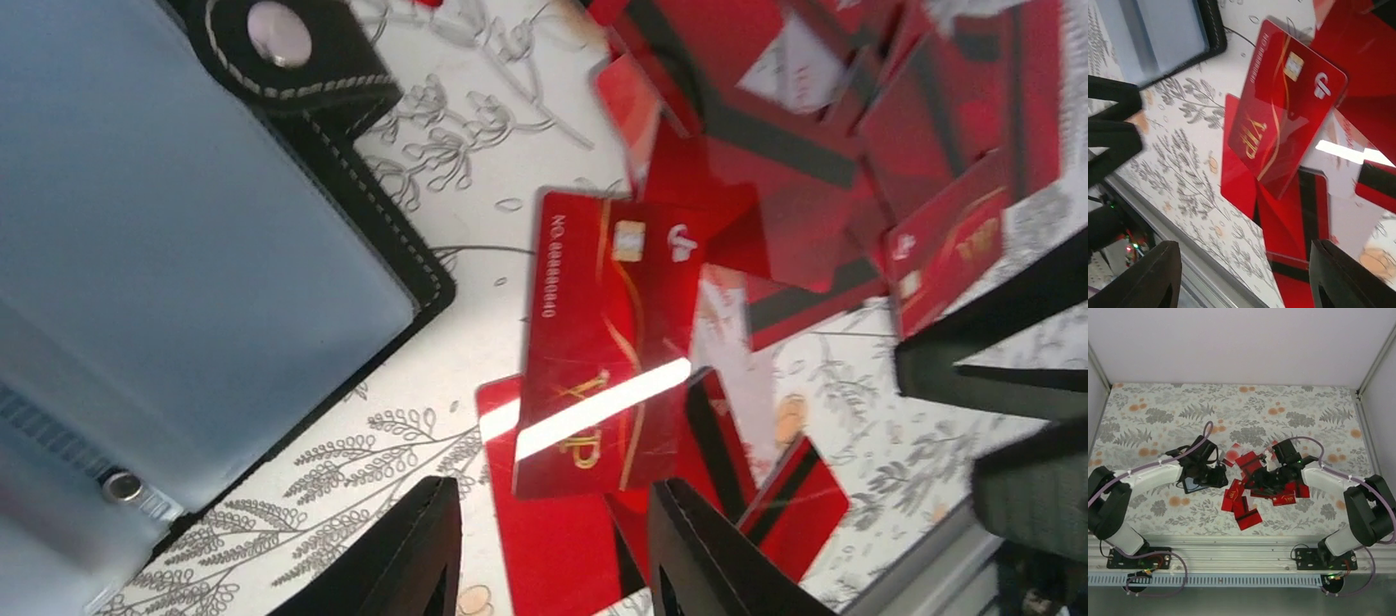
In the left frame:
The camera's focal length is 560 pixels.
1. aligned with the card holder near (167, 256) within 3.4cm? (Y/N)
N.
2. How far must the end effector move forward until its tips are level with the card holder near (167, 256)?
2.4cm.
